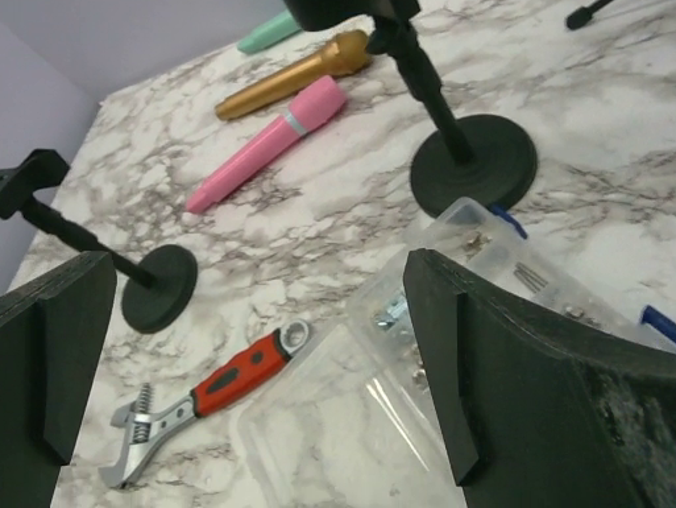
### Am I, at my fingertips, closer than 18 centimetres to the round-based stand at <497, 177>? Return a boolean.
False

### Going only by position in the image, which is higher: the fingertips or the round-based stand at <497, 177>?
The round-based stand at <497, 177>

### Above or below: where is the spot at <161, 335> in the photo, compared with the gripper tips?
Below

